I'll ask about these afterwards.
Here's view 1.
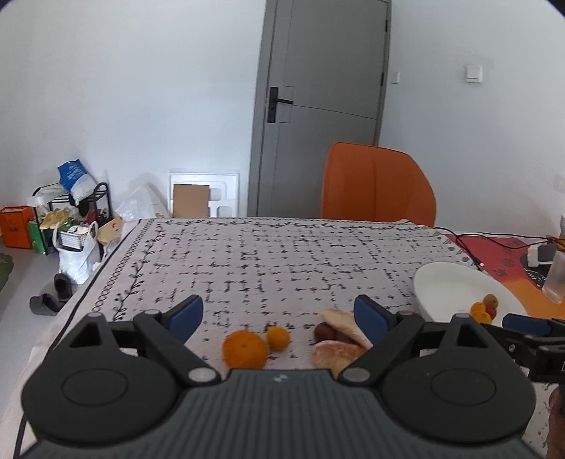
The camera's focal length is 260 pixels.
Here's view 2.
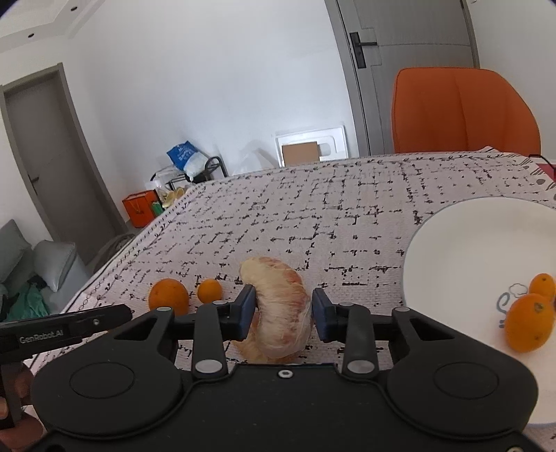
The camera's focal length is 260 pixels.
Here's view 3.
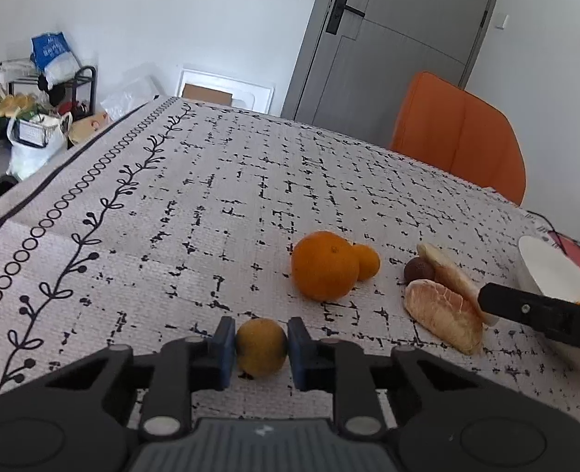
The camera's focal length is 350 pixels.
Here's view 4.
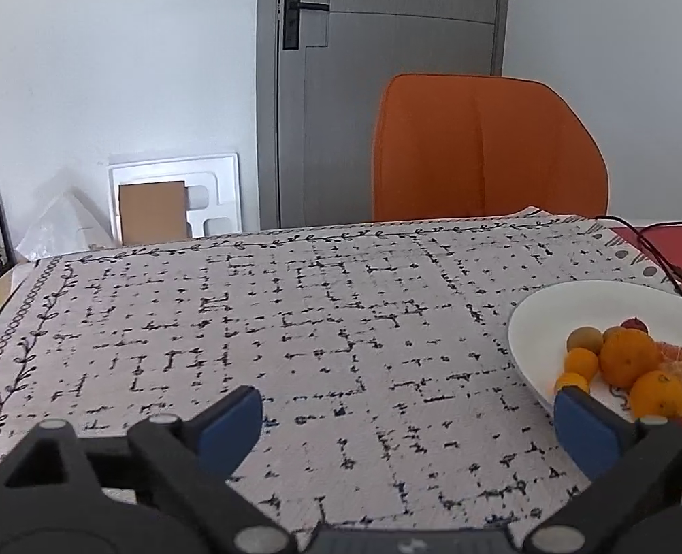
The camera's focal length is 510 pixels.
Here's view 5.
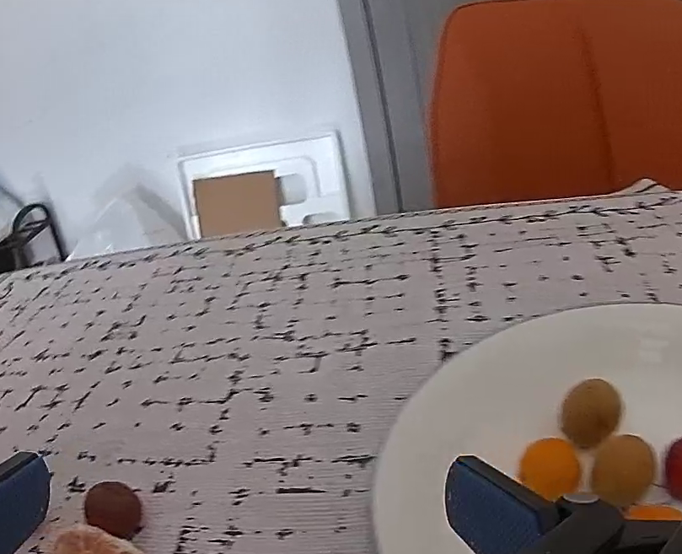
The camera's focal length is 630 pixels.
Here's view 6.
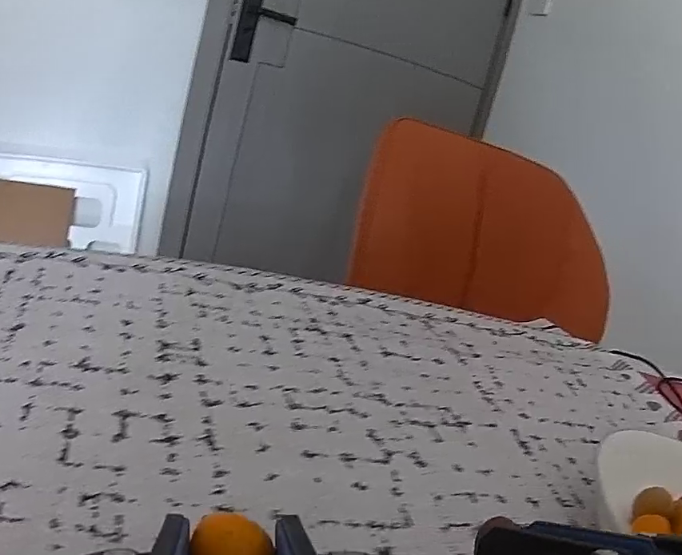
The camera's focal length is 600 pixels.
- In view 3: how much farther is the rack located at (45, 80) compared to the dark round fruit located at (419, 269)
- 102cm
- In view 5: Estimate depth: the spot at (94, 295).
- 48cm
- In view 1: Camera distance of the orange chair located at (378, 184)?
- 86cm
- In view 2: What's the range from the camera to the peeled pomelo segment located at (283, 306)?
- 12cm
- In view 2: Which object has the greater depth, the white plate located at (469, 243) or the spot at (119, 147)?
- the spot at (119, 147)
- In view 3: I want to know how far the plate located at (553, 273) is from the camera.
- 34cm
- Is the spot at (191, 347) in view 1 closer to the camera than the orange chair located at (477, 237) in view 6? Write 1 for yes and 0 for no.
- 1
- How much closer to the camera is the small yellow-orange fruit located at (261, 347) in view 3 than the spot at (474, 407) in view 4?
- 19cm
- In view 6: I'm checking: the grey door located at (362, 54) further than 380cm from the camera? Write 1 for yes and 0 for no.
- 0
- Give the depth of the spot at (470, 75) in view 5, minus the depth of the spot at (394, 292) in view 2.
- 49cm
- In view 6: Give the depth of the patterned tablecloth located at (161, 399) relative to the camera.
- 29cm
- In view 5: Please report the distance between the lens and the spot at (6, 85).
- 171cm
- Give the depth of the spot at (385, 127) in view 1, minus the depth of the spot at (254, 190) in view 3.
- 134cm
